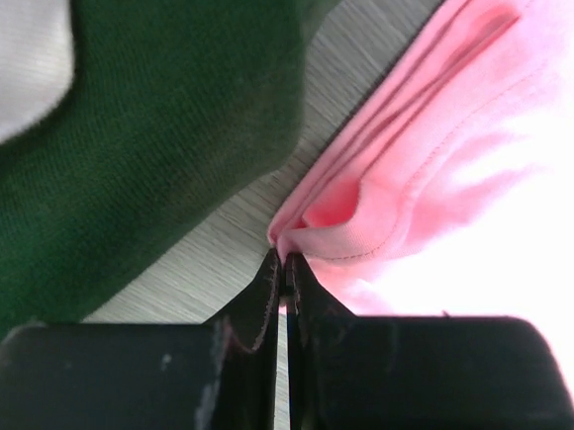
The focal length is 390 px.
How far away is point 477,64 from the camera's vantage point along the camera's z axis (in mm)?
131

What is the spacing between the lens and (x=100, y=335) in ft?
0.109

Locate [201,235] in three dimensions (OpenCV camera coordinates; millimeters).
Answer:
(-33, 8, 150)

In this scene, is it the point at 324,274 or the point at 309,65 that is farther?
the point at 324,274

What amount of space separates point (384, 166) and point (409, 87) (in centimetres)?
2.9

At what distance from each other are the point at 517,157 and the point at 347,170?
0.217 ft

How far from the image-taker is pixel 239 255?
0.155 meters

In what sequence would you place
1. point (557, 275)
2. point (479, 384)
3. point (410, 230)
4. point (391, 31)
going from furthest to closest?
point (557, 275) > point (410, 230) > point (391, 31) > point (479, 384)

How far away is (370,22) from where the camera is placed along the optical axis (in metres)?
0.127

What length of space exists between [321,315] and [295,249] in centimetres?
6.7

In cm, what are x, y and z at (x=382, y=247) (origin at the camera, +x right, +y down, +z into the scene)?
(3.6, 1.2, 14.8)

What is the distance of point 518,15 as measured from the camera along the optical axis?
0.129 metres

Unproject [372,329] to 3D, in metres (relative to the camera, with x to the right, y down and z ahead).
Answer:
(0.007, 0.010, 0.034)

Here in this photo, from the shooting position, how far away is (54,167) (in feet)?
0.179

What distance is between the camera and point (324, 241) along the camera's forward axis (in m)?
0.147

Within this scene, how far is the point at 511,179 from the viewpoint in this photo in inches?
5.85

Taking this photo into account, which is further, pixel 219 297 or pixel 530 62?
pixel 219 297

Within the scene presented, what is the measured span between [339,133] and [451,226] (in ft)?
0.188

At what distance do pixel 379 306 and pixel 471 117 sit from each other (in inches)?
3.35

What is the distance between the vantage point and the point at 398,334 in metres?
0.033

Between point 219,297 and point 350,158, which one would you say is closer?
point 350,158

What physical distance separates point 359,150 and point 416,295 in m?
0.070

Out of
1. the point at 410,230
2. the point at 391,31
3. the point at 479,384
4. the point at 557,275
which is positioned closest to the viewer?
the point at 479,384
